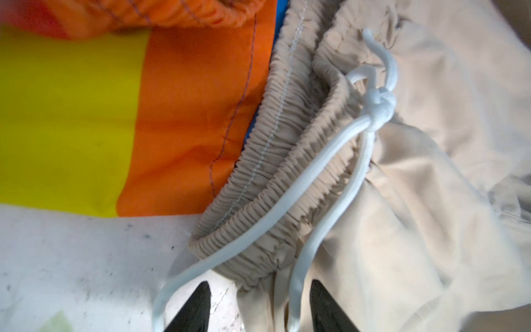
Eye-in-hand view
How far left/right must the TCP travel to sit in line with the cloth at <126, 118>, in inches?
1.9 to the left

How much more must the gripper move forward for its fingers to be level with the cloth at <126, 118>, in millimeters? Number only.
11

